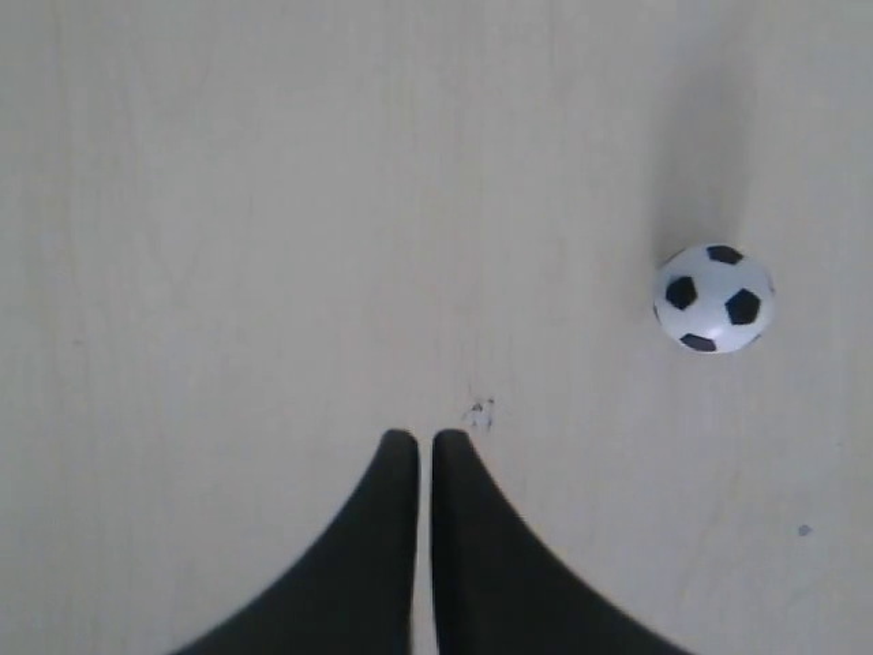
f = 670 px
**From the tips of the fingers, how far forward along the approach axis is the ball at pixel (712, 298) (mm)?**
84 mm.

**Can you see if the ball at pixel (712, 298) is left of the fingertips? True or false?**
False.

